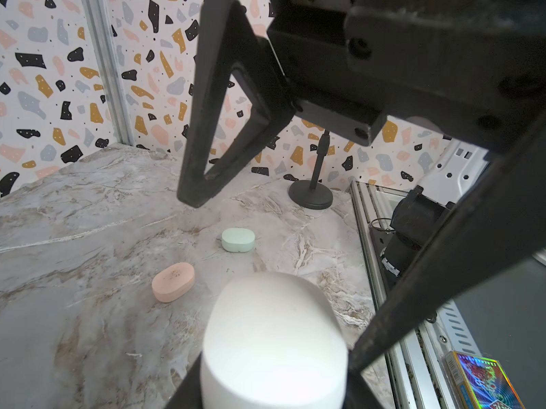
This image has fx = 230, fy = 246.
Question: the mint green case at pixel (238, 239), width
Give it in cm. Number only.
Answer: 4.3

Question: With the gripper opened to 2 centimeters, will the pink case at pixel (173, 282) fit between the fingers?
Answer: No.

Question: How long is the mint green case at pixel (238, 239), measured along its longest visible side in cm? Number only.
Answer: 6.0

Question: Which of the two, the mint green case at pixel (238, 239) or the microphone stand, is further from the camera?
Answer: microphone stand

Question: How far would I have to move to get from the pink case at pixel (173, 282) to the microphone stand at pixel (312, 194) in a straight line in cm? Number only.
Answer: 37.6

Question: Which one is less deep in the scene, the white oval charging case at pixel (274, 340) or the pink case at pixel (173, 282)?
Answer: white oval charging case

